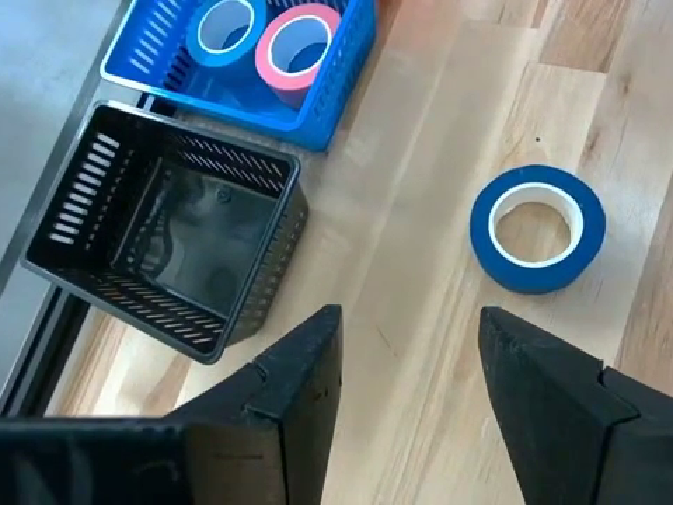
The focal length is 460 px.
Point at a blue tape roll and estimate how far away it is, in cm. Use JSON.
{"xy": [537, 183], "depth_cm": 22.3}
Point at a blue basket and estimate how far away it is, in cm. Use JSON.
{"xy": [150, 65], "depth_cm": 30.1}
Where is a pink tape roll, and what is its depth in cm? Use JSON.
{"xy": [303, 27], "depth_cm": 28.6}
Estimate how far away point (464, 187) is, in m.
0.26
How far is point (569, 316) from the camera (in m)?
0.23
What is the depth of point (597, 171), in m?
0.24
